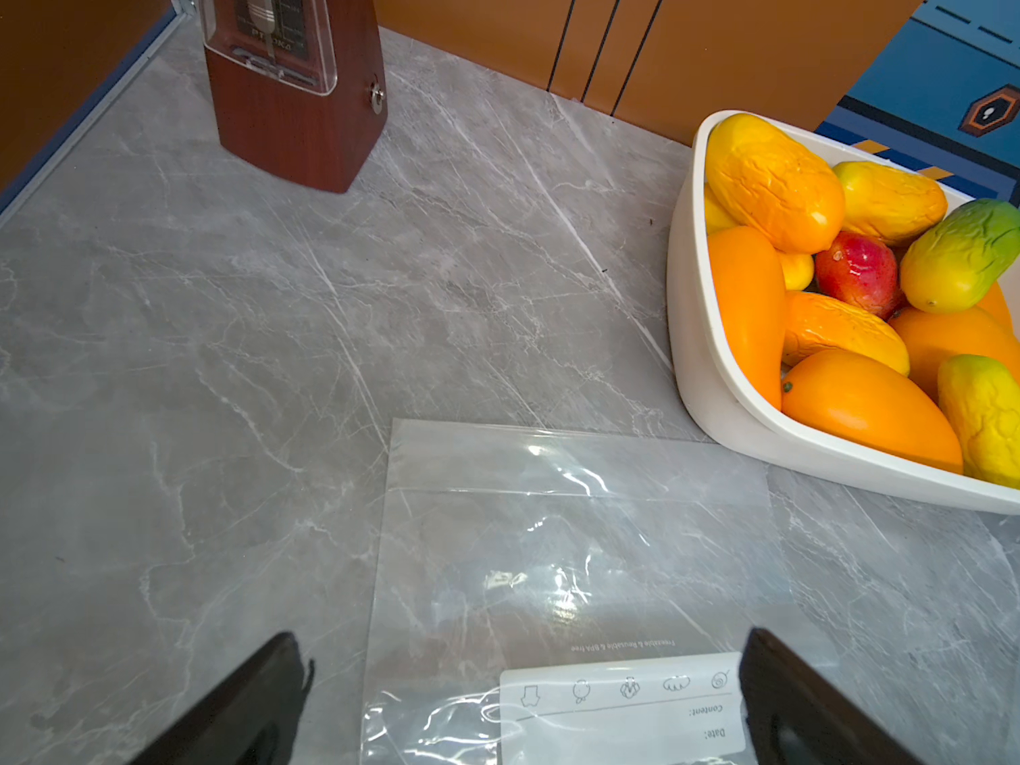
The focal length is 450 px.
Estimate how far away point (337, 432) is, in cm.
26.8
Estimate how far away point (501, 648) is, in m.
0.24
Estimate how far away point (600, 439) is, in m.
0.31
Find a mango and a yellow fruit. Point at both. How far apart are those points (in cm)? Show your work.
Mango: at (960, 257), depth ≈ 32.4 cm
Yellow fruit: at (982, 398), depth ≈ 31.0 cm
Gap in the image plane ≈ 9.4 cm
Depth gap = 32.4 − 31.0 = 1.4 cm
Total distance = √(gap in the image plane² + depth gap²) = √(9.4² + 1.4²) = 9.5 cm
